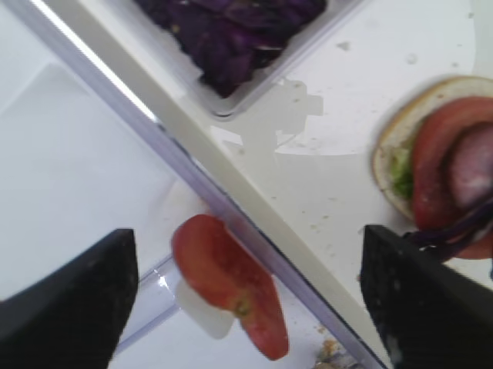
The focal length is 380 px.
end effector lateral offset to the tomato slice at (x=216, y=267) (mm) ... 16 to the left
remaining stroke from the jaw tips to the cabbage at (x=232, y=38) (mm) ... 88
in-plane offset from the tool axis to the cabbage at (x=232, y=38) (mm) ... 7 to the left, 62 up
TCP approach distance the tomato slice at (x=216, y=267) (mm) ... 57
